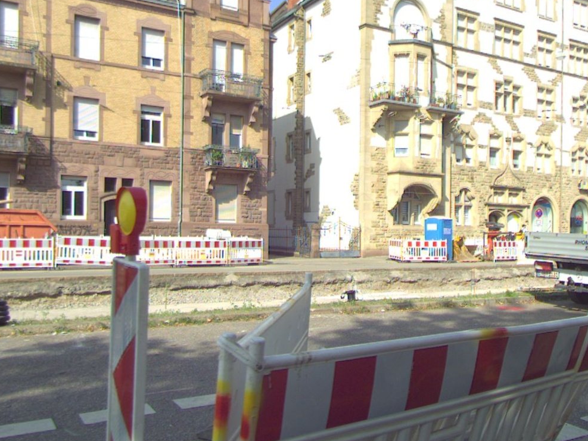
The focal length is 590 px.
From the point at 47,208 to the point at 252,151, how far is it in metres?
9.85

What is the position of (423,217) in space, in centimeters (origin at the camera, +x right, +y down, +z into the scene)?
(660, -12, 2958)

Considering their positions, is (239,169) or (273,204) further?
(273,204)

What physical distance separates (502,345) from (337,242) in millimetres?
28040

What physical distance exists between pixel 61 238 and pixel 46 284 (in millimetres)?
6589

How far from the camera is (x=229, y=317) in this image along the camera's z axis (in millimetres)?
8295

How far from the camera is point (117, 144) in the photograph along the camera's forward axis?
26865 millimetres

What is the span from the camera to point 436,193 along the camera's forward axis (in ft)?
113

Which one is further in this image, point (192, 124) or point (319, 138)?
point (319, 138)

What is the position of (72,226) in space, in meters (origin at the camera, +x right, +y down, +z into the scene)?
(-9.58, 0.24, 25.77)

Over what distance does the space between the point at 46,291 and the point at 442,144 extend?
1067 inches

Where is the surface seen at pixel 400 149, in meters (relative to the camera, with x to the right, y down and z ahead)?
(6.15, -3.95, 33.87)

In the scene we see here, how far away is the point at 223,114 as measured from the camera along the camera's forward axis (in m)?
29.2

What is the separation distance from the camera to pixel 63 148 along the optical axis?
2575cm

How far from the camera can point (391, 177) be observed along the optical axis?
3340cm

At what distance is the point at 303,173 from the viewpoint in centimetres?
3873

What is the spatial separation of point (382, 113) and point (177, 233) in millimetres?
14479

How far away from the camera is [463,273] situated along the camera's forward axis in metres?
21.2

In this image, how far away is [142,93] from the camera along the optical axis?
90.1ft

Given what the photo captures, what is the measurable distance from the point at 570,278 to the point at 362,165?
73.4 ft

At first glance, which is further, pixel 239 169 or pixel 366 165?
pixel 366 165

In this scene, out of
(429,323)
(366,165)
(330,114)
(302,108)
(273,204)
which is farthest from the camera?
(273,204)

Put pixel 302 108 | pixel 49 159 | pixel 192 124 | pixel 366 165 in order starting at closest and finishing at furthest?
pixel 49 159, pixel 192 124, pixel 366 165, pixel 302 108
